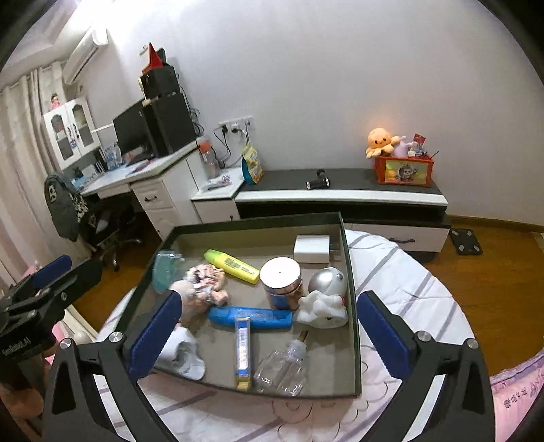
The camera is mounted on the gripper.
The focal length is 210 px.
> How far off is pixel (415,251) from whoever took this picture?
38.3 in
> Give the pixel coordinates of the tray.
(354,326)
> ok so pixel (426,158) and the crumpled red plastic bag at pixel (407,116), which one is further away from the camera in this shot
crumpled red plastic bag not found
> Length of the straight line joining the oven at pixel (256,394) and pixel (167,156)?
not in the image
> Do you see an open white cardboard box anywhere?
nope
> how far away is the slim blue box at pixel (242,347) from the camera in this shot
7.4 in
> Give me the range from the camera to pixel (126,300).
11.9 in
